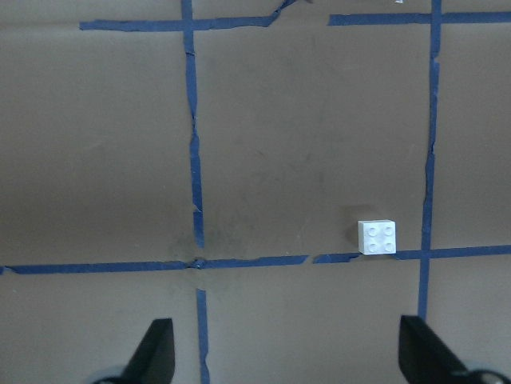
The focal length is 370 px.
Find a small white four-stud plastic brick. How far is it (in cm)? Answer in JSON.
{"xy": [377, 234], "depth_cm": 36.5}
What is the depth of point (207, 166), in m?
0.371
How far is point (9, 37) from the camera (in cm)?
34.8
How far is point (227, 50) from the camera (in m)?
0.355
